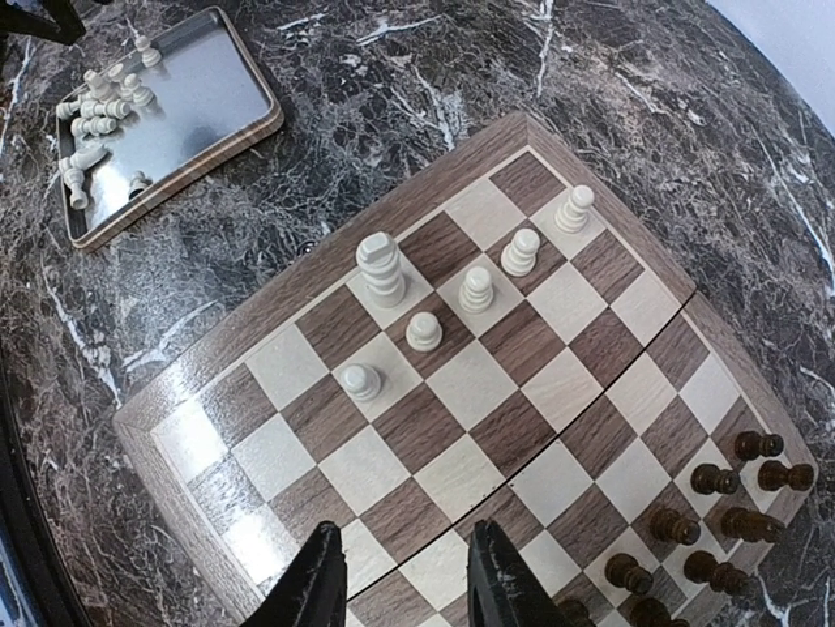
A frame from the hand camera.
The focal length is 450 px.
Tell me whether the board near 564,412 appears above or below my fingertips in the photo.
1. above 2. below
1. above
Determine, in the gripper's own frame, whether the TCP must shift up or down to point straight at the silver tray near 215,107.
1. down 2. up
2. up
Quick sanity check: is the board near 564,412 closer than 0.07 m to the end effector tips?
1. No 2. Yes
1. No
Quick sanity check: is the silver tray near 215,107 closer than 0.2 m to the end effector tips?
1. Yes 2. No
2. No
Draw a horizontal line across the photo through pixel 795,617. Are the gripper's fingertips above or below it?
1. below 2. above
2. above
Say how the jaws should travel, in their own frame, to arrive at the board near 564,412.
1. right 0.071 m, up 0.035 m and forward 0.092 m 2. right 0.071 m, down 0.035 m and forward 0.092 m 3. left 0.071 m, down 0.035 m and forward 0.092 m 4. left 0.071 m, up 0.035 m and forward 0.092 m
2. right 0.071 m, down 0.035 m and forward 0.092 m
